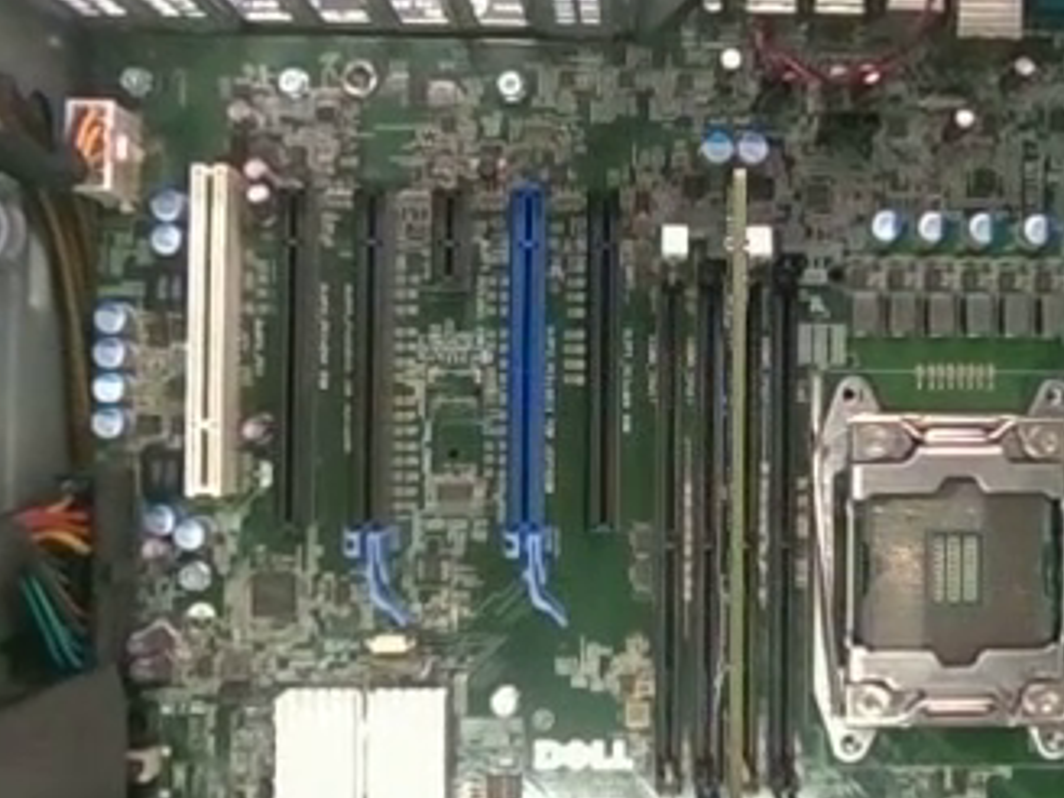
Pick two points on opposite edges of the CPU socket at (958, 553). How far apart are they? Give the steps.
Real size ~ 8.3 cm
Endpoints: (957, 418), (961, 726)
Size in pixels = sqrt((961 - 957)**2 + (726 - 418)**2) = 308 px
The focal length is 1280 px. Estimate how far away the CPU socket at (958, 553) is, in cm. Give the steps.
Distance = focal length * real size / size in pixels = 1280 * 8.3 / 308 = 34.5 cm
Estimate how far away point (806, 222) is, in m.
0.346
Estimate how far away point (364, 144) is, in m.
0.343
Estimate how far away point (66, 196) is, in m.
0.323
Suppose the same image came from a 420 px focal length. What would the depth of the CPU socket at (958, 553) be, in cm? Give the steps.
Distance = focal length * real size / size in pixels = 420 * 8.3 / 308 = 11.3 cm
